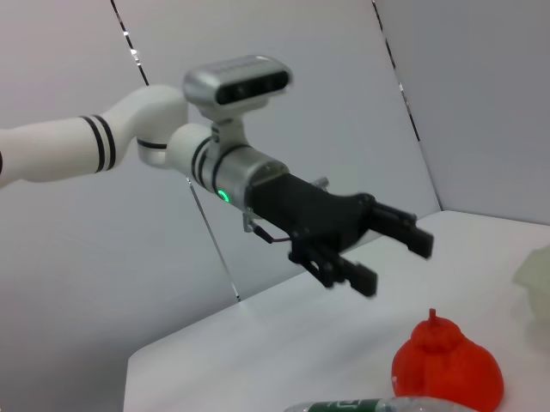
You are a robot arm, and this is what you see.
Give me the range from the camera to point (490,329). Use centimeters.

52.5 cm

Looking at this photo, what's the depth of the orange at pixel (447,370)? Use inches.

16.3 in

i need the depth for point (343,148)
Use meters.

0.920 m

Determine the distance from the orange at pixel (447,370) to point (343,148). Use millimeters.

557 mm

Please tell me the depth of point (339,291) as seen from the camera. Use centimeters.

77.2 cm

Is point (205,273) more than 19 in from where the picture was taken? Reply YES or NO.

YES

